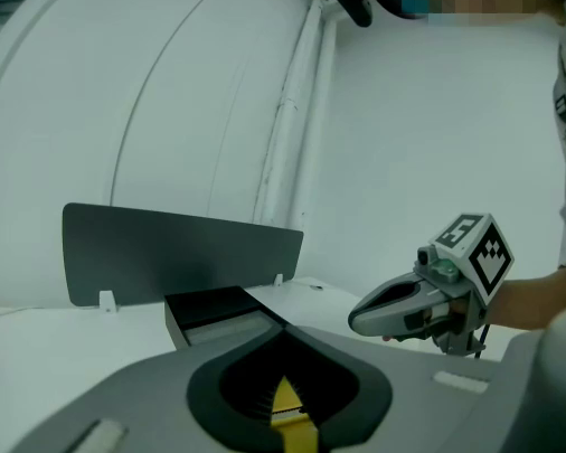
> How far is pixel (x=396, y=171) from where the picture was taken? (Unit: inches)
The depth is 30.4 in.
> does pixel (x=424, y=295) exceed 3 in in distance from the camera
yes
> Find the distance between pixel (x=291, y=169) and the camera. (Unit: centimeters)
That's 84.9 cm.
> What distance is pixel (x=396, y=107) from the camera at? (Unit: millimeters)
I'd estimate 780 mm.
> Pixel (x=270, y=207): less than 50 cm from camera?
no
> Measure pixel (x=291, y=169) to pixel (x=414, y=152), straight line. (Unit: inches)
Just about 25.8 in.
